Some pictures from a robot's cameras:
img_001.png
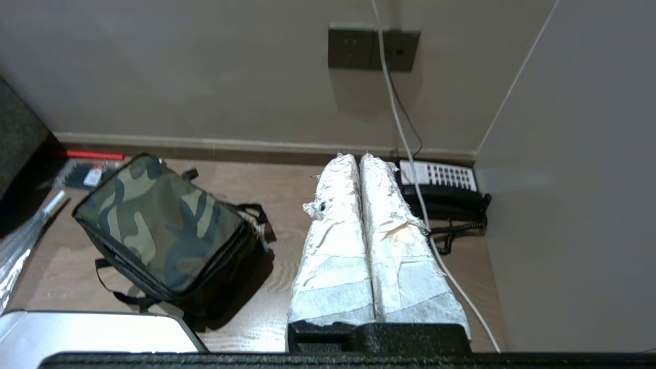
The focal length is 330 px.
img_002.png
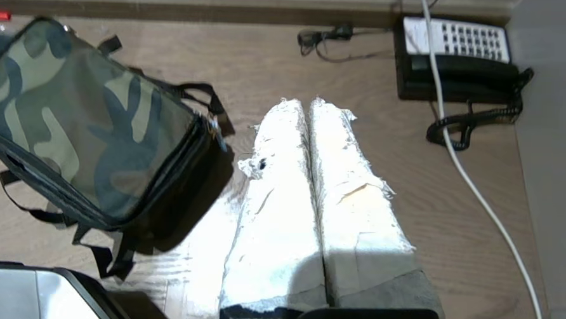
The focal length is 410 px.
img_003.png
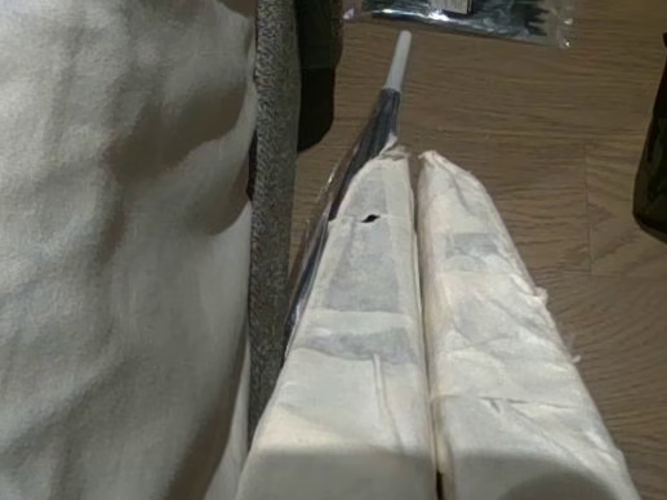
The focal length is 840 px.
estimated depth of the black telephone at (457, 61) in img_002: 72.0 centimetres
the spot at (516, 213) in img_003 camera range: 75.5 centimetres
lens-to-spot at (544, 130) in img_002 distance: 67.6 centimetres
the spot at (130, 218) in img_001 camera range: 63.2 centimetres
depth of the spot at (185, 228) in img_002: 68.3 centimetres
